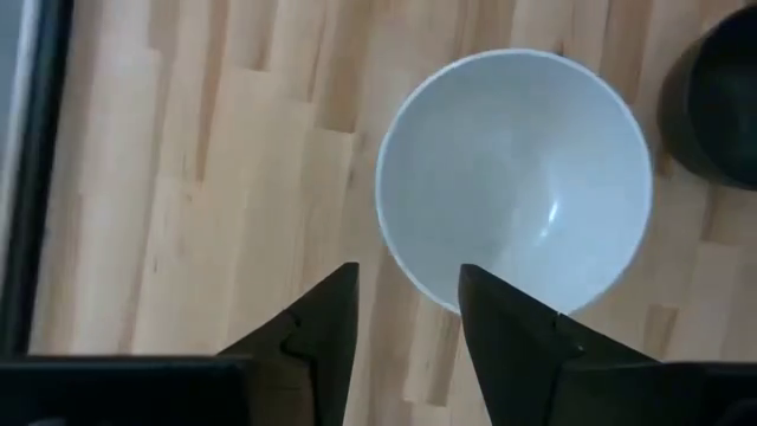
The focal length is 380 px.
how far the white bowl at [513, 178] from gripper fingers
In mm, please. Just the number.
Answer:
187
